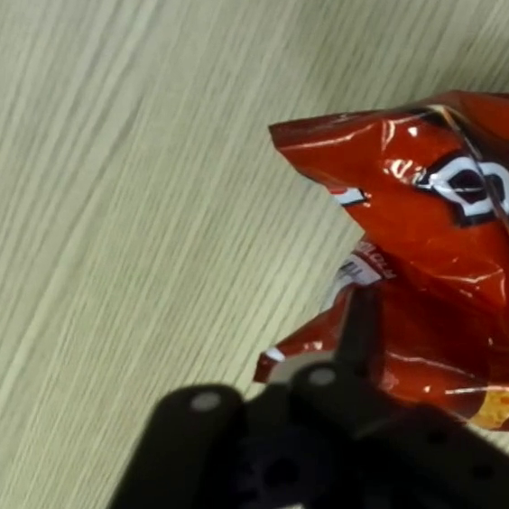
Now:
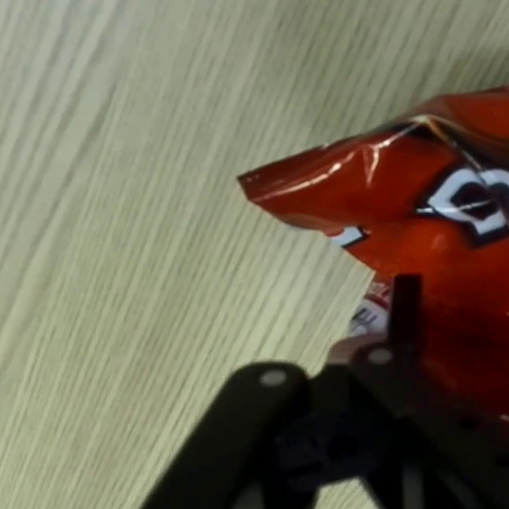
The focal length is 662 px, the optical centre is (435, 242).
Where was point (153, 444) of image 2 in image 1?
hidden
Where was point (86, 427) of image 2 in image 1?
[110, 391]
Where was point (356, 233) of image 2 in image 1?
moved
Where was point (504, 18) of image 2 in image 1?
[482, 46]
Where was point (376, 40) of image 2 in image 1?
[370, 61]
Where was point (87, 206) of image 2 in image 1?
[116, 197]
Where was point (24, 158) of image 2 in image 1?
[63, 155]
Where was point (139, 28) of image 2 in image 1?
[165, 47]
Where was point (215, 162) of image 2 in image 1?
[228, 163]
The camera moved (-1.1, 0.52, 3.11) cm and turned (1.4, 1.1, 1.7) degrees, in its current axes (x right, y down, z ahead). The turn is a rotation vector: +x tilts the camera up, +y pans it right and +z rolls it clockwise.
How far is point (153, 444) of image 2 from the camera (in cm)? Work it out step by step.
Same point in image 1: hidden, so can't triangulate
Depth by eye ≈ 28.0 cm
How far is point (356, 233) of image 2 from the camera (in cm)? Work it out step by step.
Same point in image 1: it moved, so can't triangulate
Depth by eye ≈ 15.6 cm
